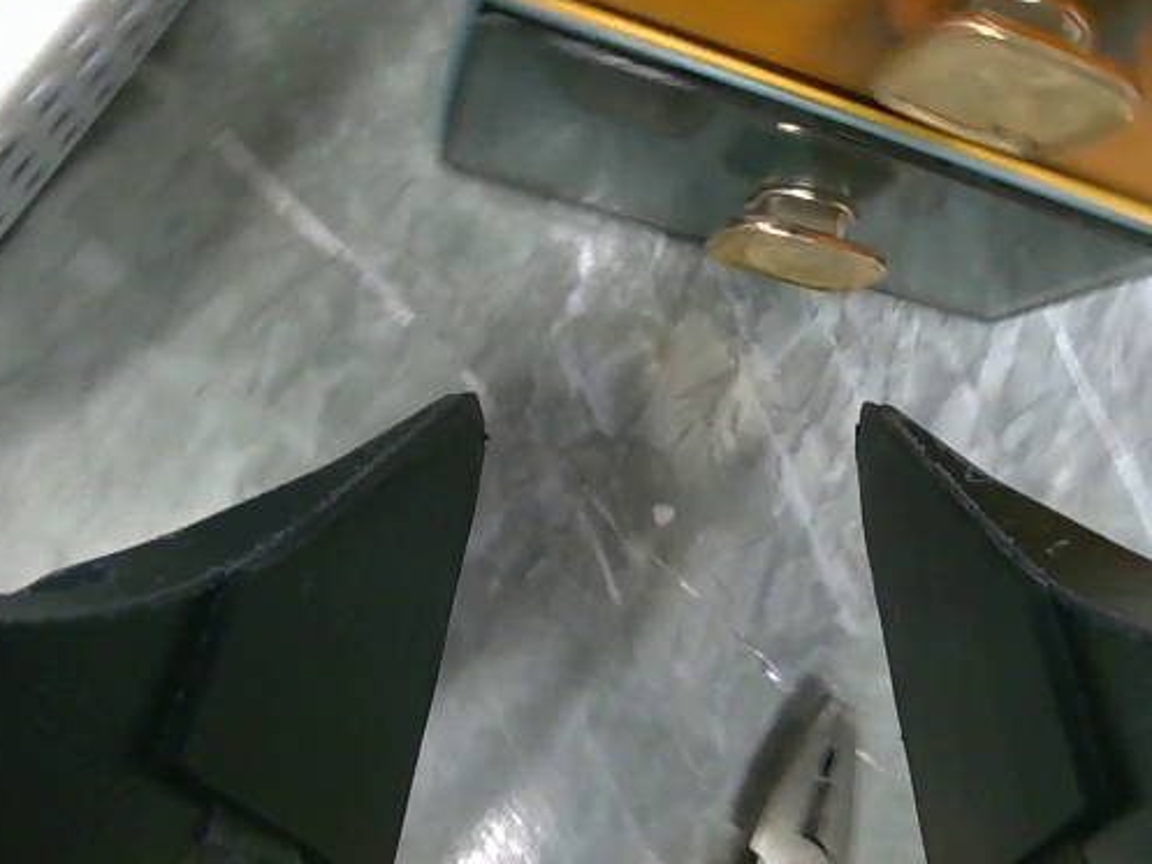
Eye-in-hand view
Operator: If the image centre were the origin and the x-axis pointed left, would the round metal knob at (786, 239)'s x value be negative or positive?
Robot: negative
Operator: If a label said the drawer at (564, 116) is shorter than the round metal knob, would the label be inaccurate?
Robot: yes
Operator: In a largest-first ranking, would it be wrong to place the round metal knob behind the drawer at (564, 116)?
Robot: no
